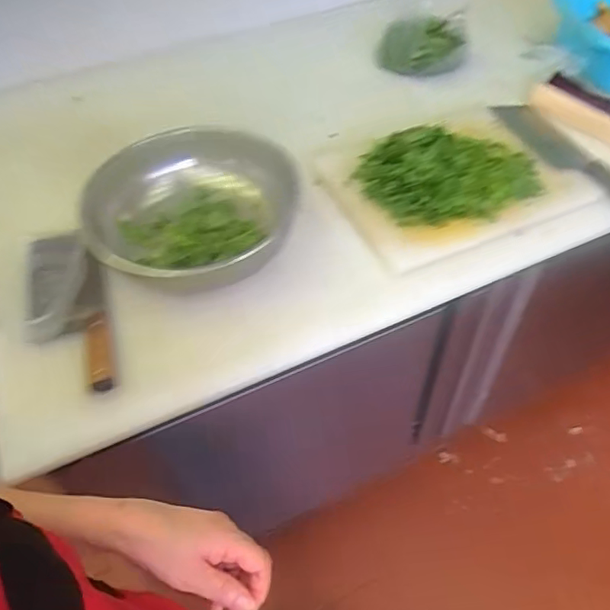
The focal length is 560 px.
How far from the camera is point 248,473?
3.429 feet

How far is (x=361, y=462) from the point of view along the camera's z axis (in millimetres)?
1167

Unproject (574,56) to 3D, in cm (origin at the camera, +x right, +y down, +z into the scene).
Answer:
(51.6, -47.5, 106.5)

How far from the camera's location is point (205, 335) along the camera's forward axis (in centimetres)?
71.6

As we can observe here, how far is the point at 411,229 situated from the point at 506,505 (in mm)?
891

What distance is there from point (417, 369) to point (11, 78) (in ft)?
4.059

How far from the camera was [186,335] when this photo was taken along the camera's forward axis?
2.338 ft

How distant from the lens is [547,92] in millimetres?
1039

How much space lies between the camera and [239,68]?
1.173 m

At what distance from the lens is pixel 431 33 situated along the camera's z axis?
1.069 meters

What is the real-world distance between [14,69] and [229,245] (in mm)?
1022

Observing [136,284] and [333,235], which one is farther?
[333,235]

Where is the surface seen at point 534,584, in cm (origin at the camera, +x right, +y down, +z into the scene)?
(53.2, 64.9, 129.1)

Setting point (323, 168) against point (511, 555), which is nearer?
point (323, 168)

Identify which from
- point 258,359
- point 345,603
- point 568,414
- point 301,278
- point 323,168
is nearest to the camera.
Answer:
point 258,359

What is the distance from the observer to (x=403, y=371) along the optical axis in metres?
1.026

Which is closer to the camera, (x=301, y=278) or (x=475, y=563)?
(x=301, y=278)

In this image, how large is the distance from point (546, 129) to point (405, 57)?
1.064 ft

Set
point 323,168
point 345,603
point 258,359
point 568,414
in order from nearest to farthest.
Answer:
point 258,359, point 323,168, point 345,603, point 568,414

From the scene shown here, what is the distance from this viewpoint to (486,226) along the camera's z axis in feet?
2.736

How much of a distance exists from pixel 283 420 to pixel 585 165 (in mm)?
673

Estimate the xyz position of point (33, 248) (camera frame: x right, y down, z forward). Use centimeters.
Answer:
(-37.8, -7.9, 77.5)

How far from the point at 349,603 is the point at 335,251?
848mm
